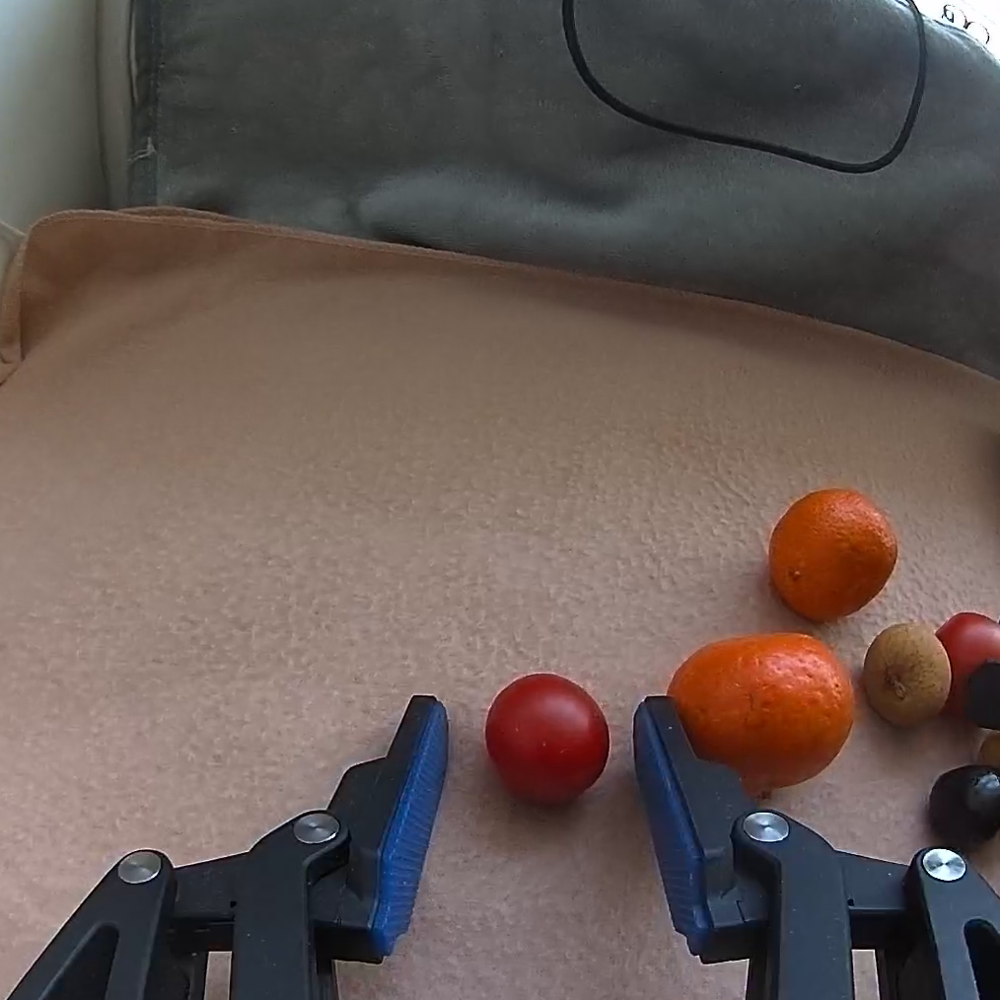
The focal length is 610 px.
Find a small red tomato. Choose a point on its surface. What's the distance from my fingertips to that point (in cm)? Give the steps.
Where the fingertips would meet: at (541, 714), depth ≈ 13.1 cm
Small red tomato: at (546, 738), depth ≈ 10.6 cm
Ahead = object depth − fingertip depth = 10.6 − 13.1 = -2.5 cm
Right of the fingertips ≈ 0.1 cm
Down from the fingertips ≈ -0.2 cm
Distance = √(ahead² + right² + down²) = √((-2.5)² + 0.1² + (-0.2)²) = 2.5 cm
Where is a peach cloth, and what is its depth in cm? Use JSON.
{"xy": [308, 494], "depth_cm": 15.2}
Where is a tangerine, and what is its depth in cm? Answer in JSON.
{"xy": [763, 708], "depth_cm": 10.3}
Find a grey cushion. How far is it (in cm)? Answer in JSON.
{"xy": [554, 100], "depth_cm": 18.5}
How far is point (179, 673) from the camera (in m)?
0.113
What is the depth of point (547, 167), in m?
0.211
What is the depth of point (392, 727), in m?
0.118
